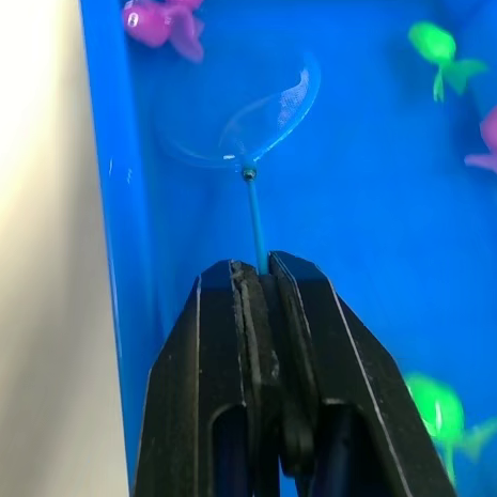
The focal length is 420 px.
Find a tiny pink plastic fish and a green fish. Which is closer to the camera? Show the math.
Tiny pink plastic fish: at (154, 24), depth ≈ 16.3 cm
Green fish: at (432, 42), depth ≈ 18.6 cm
Depths: 16.3 < 18.6
Answer: tiny pink plastic fish
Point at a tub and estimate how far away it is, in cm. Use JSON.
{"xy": [403, 232], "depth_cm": 17.1}
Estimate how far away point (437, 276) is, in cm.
16.8
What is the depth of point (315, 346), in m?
0.06
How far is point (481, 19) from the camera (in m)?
0.18
